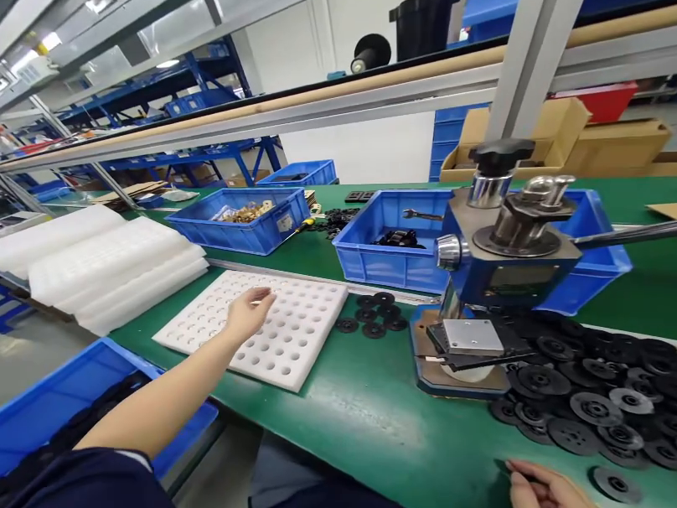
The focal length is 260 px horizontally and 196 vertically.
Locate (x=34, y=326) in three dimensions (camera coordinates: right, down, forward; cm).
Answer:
(-163.8, 50.9, 117.1)

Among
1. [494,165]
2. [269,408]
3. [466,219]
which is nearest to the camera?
[494,165]

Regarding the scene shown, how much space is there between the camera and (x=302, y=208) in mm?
889

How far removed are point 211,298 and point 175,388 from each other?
0.308 meters

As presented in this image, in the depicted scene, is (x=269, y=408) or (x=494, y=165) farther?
(x=269, y=408)

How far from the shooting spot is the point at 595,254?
1.481 feet

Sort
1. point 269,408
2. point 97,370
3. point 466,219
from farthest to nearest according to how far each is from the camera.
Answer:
point 97,370, point 269,408, point 466,219

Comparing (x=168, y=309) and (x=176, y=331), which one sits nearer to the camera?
(x=176, y=331)

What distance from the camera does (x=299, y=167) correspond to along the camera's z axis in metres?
1.444

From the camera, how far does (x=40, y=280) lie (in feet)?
1.546

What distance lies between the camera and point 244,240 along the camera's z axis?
75.3cm

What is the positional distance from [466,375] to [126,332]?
70.7 cm

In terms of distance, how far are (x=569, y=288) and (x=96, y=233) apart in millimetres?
1011

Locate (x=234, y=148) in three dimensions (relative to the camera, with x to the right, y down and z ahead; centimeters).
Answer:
(-78.9, -104.0, 195.8)

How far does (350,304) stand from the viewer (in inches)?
22.14

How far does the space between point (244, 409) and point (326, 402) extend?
0.138 m

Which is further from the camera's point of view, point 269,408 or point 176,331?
point 176,331

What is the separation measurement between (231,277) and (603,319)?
120.4 cm

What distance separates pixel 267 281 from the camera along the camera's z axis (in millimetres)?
616

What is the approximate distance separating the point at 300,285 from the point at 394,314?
0.702 ft

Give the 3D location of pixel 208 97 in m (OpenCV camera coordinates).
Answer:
(-0.858, -1.356, 1.727)

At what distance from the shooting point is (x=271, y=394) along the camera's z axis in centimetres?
40.9

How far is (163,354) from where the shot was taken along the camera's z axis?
1.625 feet
